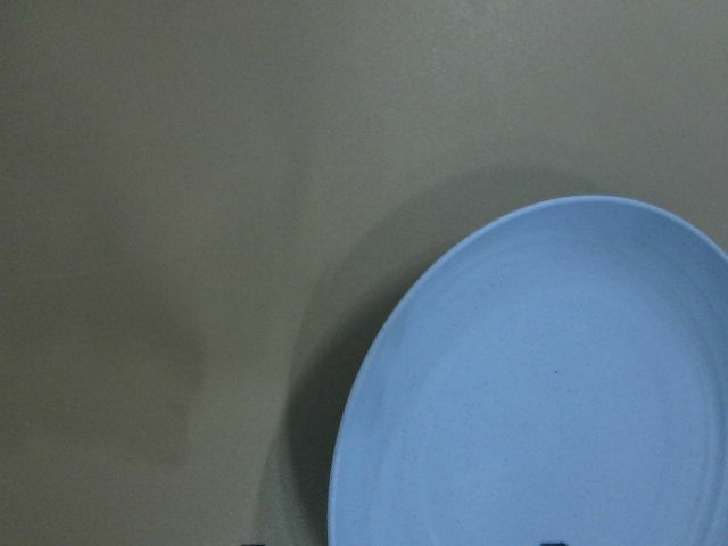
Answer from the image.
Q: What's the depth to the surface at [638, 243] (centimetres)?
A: 22.2 centimetres
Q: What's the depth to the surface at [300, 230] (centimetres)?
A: 19.4 centimetres
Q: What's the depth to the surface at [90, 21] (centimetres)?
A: 17.2 centimetres
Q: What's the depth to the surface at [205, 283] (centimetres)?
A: 18.3 centimetres
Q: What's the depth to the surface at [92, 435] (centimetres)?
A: 17.2 centimetres
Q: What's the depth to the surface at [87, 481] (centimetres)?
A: 17.1 centimetres
